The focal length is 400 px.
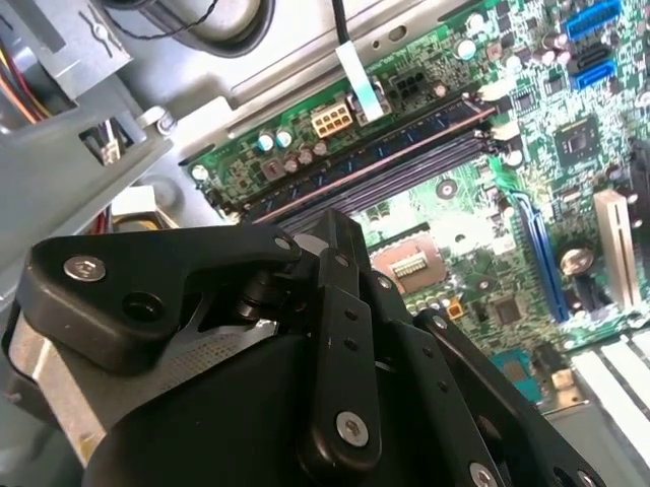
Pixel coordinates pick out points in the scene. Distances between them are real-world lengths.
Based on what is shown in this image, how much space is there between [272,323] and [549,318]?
0.783 ft

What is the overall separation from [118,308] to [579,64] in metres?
0.22

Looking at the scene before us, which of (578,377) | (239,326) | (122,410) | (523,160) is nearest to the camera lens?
(122,410)

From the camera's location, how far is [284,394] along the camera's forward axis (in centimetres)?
7.2

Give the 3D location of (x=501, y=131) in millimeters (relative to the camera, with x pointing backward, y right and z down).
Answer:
(-193, 86, -54)

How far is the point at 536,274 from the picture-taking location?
257mm

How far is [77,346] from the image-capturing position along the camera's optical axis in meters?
0.07

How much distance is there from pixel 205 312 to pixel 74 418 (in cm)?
3.9

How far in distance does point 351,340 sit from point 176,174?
0.610 ft

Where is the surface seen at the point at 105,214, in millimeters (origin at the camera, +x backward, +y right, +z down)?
(-194, -106, -14)

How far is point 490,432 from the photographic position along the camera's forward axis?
0.09 meters

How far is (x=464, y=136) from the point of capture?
20.6 centimetres

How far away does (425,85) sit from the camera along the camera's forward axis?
18.9 centimetres

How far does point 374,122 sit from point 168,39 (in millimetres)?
112

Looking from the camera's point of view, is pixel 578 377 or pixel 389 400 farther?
pixel 578 377

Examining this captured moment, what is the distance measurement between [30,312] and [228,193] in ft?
0.55

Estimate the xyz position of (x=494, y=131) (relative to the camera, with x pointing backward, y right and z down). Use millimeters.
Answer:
(-196, 83, -55)

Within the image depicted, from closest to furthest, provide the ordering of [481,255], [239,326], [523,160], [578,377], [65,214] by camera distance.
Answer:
1. [239,326]
2. [65,214]
3. [523,160]
4. [481,255]
5. [578,377]

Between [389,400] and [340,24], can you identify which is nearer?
[389,400]

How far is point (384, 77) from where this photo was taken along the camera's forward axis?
0.20 m

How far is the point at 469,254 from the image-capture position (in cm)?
24.9

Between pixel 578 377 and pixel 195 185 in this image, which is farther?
pixel 578 377

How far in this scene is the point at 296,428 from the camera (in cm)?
6.6
